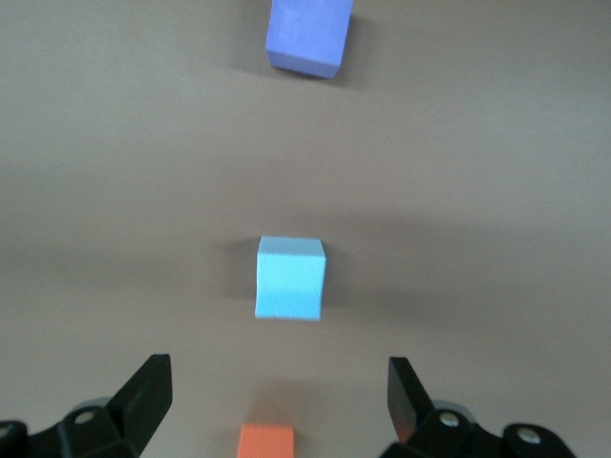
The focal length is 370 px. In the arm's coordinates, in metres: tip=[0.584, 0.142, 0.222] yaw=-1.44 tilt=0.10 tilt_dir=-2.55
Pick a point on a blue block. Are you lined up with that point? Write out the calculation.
Blue block: at (291, 277)
Where the gripper would land: (285, 261)
Offset right in the image ≈ 0.005 m
Offset up in the image ≈ -0.014 m
Image right, in the arm's axes = (cos(yaw), sin(yaw)) = (cos(-1.44), sin(-1.44)) = (0.130, -0.991)
Image up, in the arm's axes = (-sin(yaw), cos(yaw)) = (0.991, 0.130)
Move = offset right × image right + offset up × image up = 0.005 × (0.130, -0.991) + (-0.014) × (0.991, 0.130) = (-0.013, -0.007) m
New position = tip + move = (0.584, 0.142) + (-0.013, -0.007) = (0.571, 0.135) m
Distance to move = √((-0.013)² + (-0.007)²) = 0.015 m
Lined up (within 0.02 m)? 0.015 < 0.02, so yes
